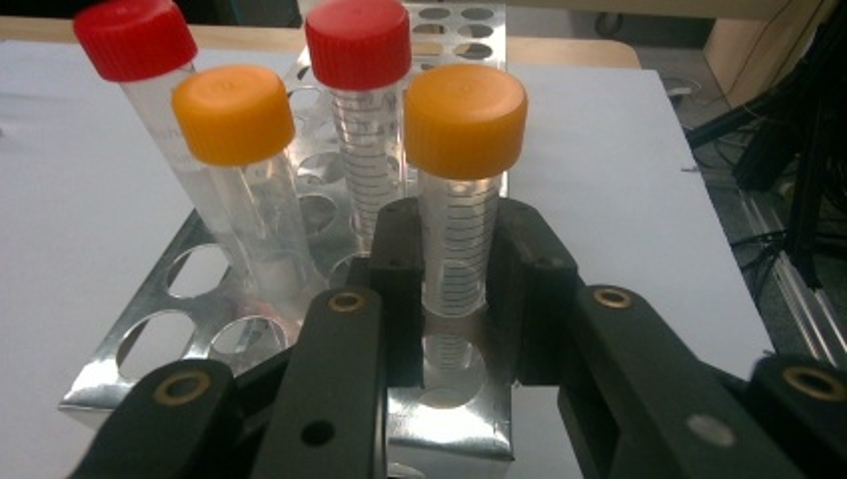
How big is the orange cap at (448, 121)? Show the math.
Real size ~ 1.7 cm
Edge pixels: (404, 121), (524, 121)
Apparent size = 524 - 404 = 120 px
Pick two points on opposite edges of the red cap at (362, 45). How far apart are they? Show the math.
Real size ~ 2.0 cm
Edge pixels: (308, 45), (410, 45)
Apparent size = 410 - 308 = 102 px
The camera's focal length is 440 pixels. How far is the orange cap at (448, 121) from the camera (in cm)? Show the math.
Depth = focal length * real size / apparent size = 440 * 1.7 / 120 = 6.2 cm
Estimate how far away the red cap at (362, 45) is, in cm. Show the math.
Depth = focal length * real size / apparent size = 440 * 2.0 / 102 = 8.6 cm
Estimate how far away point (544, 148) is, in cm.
28.0
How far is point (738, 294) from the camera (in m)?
0.20
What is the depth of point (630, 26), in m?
1.97
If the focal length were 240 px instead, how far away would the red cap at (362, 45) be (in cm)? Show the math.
Depth = focal length * real size / apparent size = 240 * 2.0 / 102 = 4.7 cm
